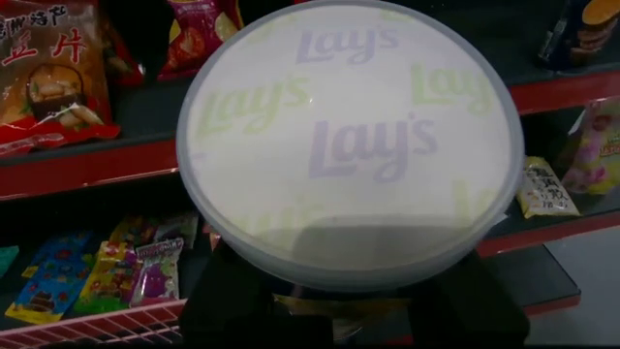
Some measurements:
### Which object, the spot at pixel <526, 263> or the spot at pixel <520, 44>, has more distance to the camera?
spot at pixel <526, 263>

### Need depth of the spot at pixel <154, 113> from the camera. (in cm) Roughly is fine.
42

### Seen from the camera, which is farther off, the spot at pixel <148, 328> or the spot at pixel <523, 218>?
spot at pixel <523, 218>

### Given the spot at pixel <547, 169> and the spot at pixel <180, 41>, return the one closer to the camera.
spot at pixel <180, 41>

### Distance, the spot at pixel <180, 41> to the spot at pixel <520, 44>? (in cm) Roughly is fine.
54

